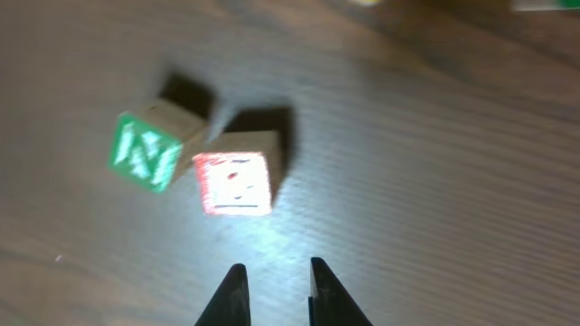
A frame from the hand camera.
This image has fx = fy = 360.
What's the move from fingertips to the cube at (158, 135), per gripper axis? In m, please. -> 0.047 m left; 0.018 m up; 0.070 m forward
